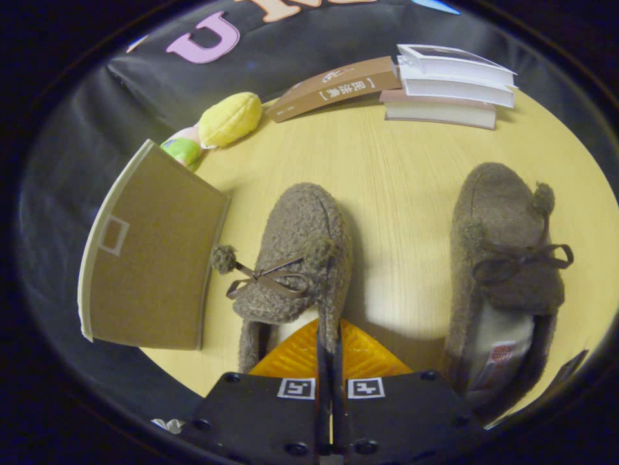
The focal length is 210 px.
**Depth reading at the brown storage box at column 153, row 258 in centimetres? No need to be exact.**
20

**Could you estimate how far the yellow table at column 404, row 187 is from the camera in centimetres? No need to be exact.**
21

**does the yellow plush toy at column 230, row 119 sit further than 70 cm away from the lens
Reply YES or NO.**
NO

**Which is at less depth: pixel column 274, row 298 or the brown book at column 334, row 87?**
pixel column 274, row 298

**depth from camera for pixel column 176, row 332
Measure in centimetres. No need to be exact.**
20

